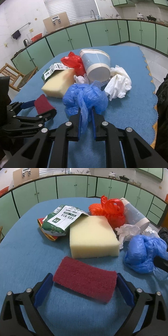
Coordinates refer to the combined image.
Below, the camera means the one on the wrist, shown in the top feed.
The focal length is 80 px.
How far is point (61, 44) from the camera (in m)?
1.390
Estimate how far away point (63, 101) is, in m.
0.142
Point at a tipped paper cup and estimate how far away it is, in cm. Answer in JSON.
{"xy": [96, 64], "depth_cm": 14.9}
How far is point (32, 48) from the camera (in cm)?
114.1
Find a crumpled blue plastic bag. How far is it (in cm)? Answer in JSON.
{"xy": [86, 96], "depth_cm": 11.6}
